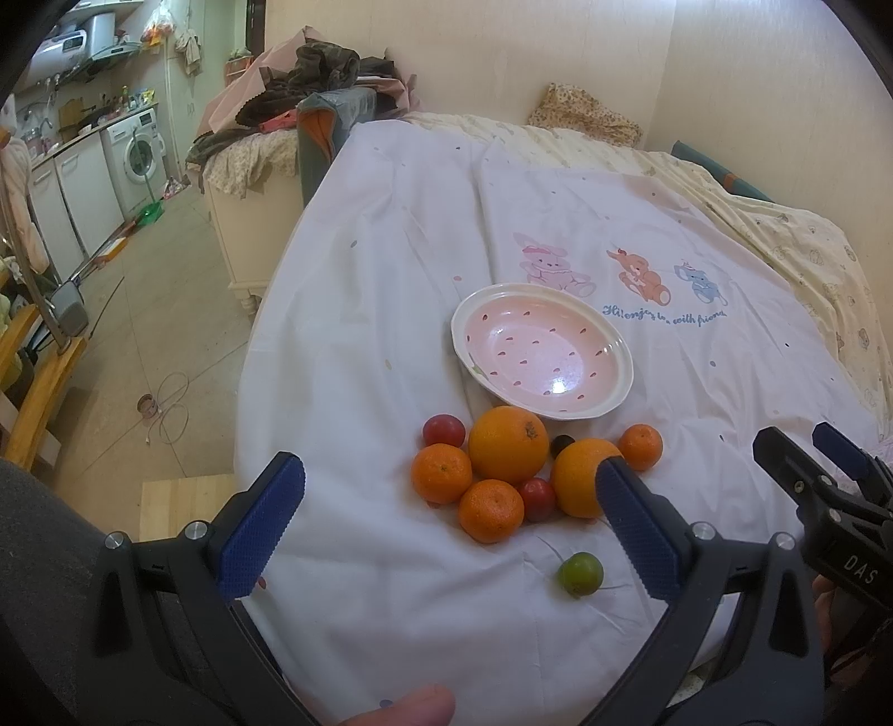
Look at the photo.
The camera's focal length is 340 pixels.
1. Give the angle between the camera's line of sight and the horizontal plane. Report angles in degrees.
49 deg
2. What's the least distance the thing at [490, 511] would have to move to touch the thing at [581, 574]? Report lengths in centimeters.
4 cm
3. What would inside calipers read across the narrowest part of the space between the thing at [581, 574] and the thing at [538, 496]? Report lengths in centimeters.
4 cm
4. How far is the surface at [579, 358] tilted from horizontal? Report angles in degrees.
6 deg
